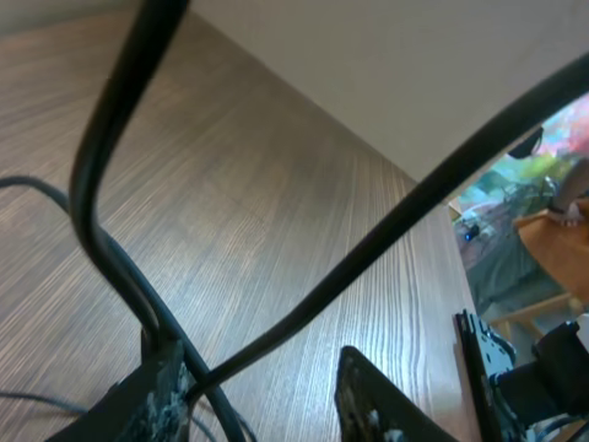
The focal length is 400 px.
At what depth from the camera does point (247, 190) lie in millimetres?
530

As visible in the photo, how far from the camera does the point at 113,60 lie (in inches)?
21.16

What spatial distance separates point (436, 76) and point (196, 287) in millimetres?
686

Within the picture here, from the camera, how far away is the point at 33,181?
13.42 inches

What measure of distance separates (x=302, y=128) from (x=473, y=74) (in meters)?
0.36

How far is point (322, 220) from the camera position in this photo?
0.60 m

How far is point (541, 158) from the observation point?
96.61 inches

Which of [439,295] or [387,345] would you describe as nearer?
[387,345]

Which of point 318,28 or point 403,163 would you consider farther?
point 403,163

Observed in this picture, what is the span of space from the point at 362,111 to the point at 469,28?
0.810 feet

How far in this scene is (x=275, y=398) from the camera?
0.35 meters

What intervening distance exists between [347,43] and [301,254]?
519 millimetres

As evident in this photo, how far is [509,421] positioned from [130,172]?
0.54m

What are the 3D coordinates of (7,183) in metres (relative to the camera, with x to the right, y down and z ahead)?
(-0.247, -0.032, 0.324)

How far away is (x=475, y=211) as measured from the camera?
8.385 feet

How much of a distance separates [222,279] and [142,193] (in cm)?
12.5

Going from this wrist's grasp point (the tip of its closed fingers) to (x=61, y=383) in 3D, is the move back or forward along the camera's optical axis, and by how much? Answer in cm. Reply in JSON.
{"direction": "forward", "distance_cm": 16.2}

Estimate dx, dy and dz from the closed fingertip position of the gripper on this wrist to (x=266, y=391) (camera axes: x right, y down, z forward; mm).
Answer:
(-17, 117, 257)

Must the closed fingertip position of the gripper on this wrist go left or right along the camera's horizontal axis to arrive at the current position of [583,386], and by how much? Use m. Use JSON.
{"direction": "right", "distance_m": 0.314}

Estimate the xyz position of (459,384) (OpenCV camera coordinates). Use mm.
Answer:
(217, 217, 539)

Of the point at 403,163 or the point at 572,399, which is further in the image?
the point at 403,163

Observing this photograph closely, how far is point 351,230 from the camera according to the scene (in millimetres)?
632

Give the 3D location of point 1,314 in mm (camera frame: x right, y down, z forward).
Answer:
(-203, 65, 260)

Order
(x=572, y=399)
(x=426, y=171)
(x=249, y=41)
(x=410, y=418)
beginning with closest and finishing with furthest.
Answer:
(x=410, y=418) → (x=572, y=399) → (x=249, y=41) → (x=426, y=171)

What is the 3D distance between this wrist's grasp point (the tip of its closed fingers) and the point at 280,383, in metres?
0.30

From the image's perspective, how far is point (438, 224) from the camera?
87.8cm

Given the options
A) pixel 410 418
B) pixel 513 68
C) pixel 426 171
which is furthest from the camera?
pixel 426 171
